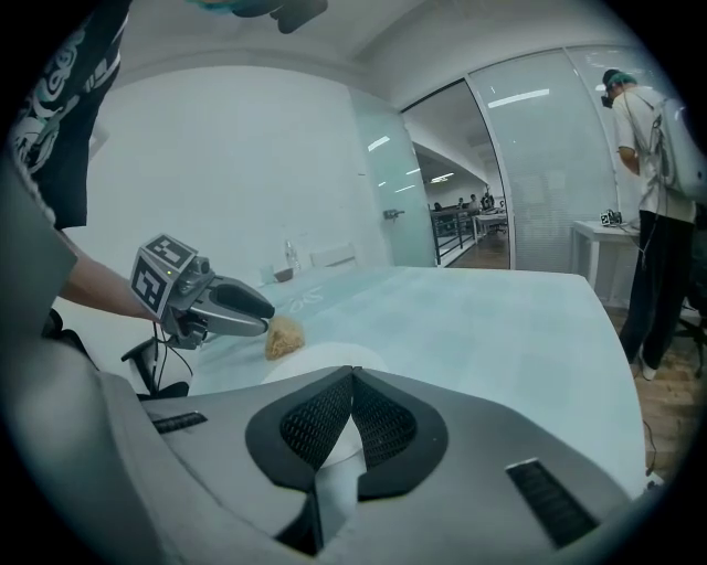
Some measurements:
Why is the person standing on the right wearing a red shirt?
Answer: The person on the right is actually wearing a white shirt, not a red one.
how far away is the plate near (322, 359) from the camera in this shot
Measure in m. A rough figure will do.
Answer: Estimated at 0.20 meters.
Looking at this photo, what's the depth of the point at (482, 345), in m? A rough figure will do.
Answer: Estimated at 0.15 meters.
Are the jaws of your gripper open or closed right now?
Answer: My gripper is closed, with the tips of its jaws touching.
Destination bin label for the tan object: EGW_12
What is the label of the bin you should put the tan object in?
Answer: The tan object should go in the bin labelled EGW_12.
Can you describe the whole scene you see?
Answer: I'm at a pale table in a bright room with white walls, and a tan, lumpy object and a round white item are on the table. Another gripper with black-and-white markers reaches in from the left. In the background there are glass panels, an open doorway and a person standing at a desk on the right.
